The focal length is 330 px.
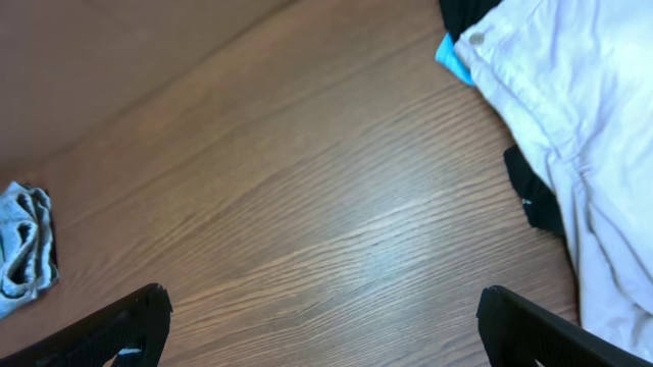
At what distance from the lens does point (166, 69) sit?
57.3cm

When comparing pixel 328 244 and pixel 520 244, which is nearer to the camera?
pixel 520 244

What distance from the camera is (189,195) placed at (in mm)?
536

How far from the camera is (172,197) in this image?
0.547 metres

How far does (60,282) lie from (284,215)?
1.507 ft

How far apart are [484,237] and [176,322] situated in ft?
1.493

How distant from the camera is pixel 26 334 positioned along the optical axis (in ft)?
1.969

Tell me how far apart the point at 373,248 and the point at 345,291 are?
6.7 centimetres

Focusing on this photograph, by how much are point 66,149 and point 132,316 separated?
2.466 ft

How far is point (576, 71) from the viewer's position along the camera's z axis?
0.318 m

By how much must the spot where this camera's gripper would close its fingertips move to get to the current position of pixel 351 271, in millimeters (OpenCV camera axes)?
(36, 82, 335)

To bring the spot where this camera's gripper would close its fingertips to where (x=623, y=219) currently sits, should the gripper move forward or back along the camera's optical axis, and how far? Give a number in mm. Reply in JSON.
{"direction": "forward", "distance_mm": 206}

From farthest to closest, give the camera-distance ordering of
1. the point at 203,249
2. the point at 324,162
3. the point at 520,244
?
the point at 203,249
the point at 324,162
the point at 520,244

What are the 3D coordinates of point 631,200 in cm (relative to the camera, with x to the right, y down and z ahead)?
(28.2, 1.7, 30.0)

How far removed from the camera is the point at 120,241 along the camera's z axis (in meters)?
0.567

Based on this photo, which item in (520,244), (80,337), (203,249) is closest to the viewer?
(80,337)

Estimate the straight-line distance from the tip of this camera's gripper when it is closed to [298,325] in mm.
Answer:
381

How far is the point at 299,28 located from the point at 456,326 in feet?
1.564

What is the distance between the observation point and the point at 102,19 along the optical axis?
441mm

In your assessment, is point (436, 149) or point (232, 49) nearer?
point (436, 149)

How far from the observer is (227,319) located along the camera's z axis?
0.475 meters

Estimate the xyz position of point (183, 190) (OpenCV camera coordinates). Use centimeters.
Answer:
(-23.1, 1.3, 54.2)

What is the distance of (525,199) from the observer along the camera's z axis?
1.193ft

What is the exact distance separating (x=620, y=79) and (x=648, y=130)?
5.3cm

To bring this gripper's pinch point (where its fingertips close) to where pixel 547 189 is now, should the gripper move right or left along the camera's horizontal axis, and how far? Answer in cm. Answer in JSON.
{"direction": "right", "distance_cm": 23.3}

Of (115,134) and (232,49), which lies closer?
(232,49)

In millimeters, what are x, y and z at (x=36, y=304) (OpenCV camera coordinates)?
(-532, 227, 606)
